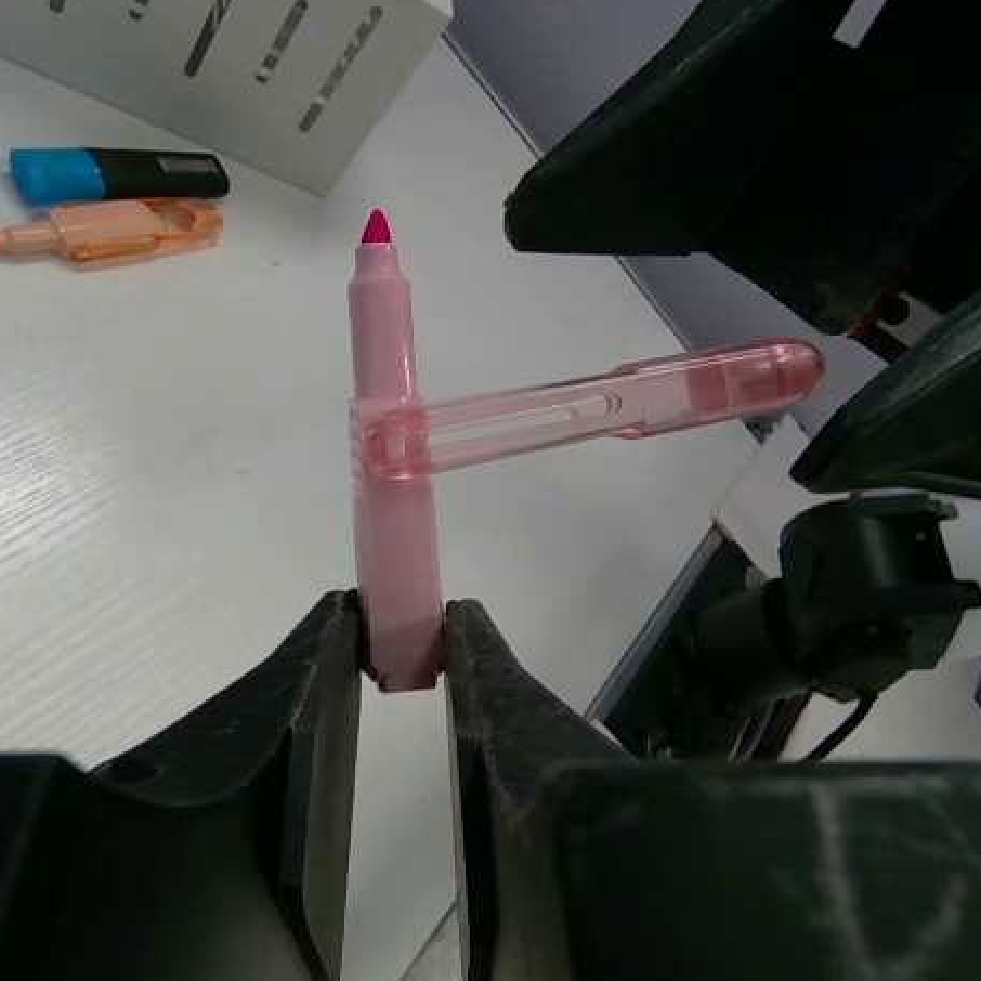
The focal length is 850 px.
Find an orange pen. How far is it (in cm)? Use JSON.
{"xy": [92, 232], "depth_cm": 36.5}
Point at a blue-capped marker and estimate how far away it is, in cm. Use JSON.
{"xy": [48, 174], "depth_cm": 36.0}
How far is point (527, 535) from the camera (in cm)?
46.1
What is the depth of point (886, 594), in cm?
37.8
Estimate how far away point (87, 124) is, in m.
0.41
